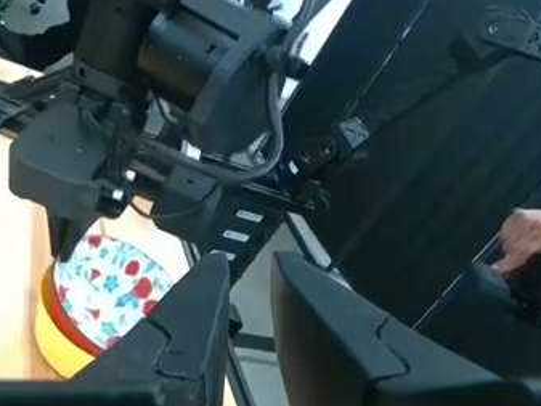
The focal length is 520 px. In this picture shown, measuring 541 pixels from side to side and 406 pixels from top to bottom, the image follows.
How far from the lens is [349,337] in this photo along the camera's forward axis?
7.1 centimetres

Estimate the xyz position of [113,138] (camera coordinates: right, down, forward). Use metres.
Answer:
(-0.089, -0.036, 0.285)

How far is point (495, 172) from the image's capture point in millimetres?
2183

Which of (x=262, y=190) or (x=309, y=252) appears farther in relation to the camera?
(x=309, y=252)

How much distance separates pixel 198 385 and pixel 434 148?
247.7cm

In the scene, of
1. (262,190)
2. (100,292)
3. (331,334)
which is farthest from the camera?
(262,190)

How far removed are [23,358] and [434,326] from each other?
207.9 centimetres

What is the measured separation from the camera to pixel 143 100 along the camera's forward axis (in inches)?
11.69

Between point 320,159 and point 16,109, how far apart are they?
1.761 ft

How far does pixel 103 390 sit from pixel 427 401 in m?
0.031

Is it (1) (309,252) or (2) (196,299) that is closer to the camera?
(2) (196,299)

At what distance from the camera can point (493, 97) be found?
224.3 cm

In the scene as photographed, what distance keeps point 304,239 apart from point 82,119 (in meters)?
2.615

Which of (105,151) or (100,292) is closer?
(105,151)

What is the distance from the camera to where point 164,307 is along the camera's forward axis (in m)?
0.077

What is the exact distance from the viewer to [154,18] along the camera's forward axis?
0.273 metres

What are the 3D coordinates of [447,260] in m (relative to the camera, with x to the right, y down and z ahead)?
(0.721, 0.238, 2.273)

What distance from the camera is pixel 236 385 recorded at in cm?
47.4

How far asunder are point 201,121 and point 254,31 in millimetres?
49

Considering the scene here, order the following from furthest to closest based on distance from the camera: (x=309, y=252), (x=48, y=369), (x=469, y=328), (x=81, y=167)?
(x=309, y=252) → (x=469, y=328) → (x=48, y=369) → (x=81, y=167)

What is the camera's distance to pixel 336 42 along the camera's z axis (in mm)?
3054

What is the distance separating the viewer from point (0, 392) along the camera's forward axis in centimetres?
3.3

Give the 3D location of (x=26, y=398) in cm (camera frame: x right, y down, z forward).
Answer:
(-1.6, 1.3, 3.3)
